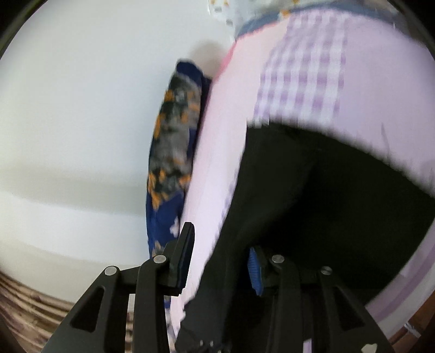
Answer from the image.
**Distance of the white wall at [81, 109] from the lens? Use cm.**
39.8

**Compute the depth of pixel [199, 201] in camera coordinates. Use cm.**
40.7

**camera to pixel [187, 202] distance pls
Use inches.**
20.4

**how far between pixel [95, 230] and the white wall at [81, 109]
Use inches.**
20.4

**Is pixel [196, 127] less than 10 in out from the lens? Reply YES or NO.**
NO

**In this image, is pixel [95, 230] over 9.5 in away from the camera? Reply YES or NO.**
YES

